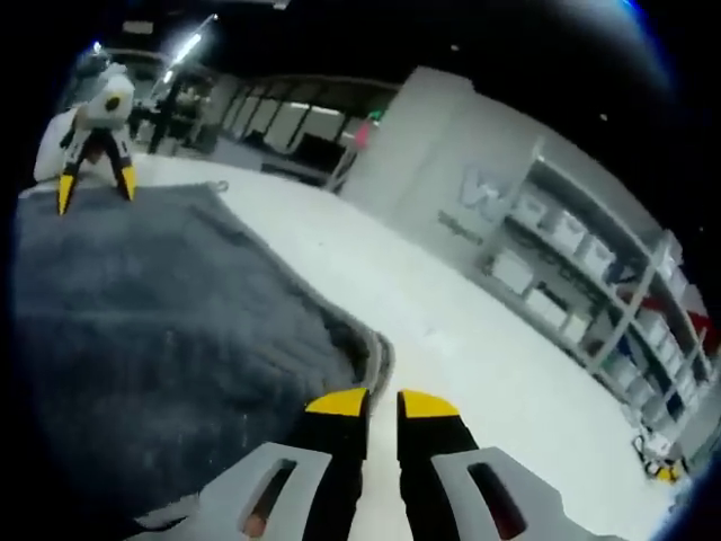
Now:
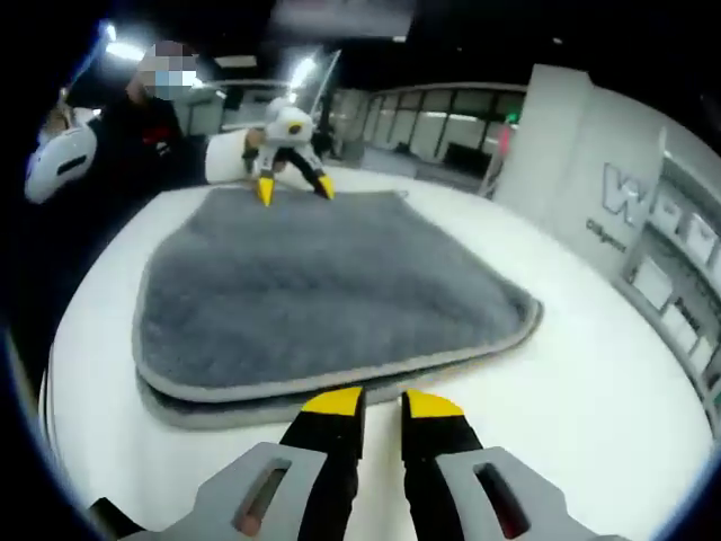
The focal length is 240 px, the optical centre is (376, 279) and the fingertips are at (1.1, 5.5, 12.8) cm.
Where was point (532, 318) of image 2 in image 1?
[375, 372]
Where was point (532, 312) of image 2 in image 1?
[374, 362]
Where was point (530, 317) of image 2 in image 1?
[371, 372]
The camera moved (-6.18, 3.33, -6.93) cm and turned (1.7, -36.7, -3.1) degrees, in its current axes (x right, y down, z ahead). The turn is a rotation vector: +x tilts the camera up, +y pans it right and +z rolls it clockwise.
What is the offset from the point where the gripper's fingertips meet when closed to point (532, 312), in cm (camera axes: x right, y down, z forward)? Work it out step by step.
Same point in image 1: (374, 362)
Lens distortion: significant, but it mostly cancels in the depth
Without the rotation = (374, 362) rotated by (-1.7, 36.7, 3.1) degrees = (546, 395)
Parallax in y = 395 − 312 = 83 px
Pixels from centre = 395 − 279 = 116 px
Depth = (focal length × move down − pixels from centre × move ahead) / parallax = (240 × 3.33 − 116 × (-6.93)) / 83 = (799.2 − (-803.88)) / 83 = 1603.08 / 83 = 19.3 cm
Right of the camera ≈ 15.0 cm
Down from the camera ≈ 3.2 cm
From the fingertips = (right, down, depth) − fingertips = (15.0, 3.2, 19.3) − (1.1, 5.5, 12.8) = (13.9, -2.3, 6.5) cm
Would closing now pinch that exact spot? no
